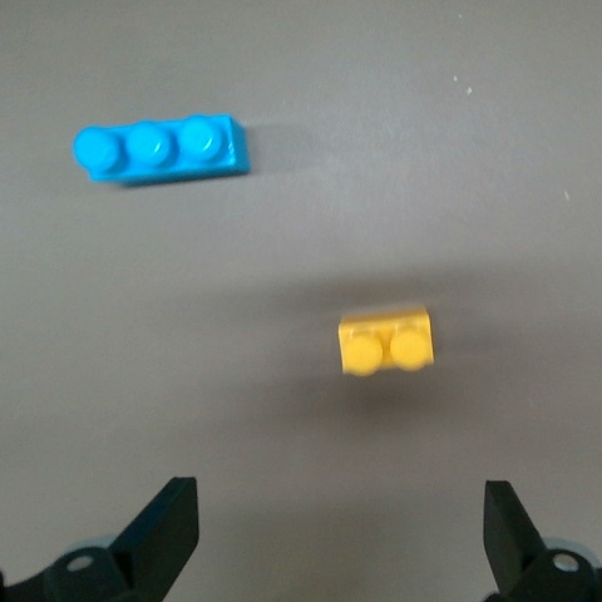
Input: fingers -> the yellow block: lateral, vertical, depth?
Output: 1.4 centimeters right, 2.5 centimeters up, 16.3 centimeters forward
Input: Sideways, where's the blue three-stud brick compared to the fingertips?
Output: 9.7 centimeters left
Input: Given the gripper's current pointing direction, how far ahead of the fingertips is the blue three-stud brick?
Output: 14.2 centimeters
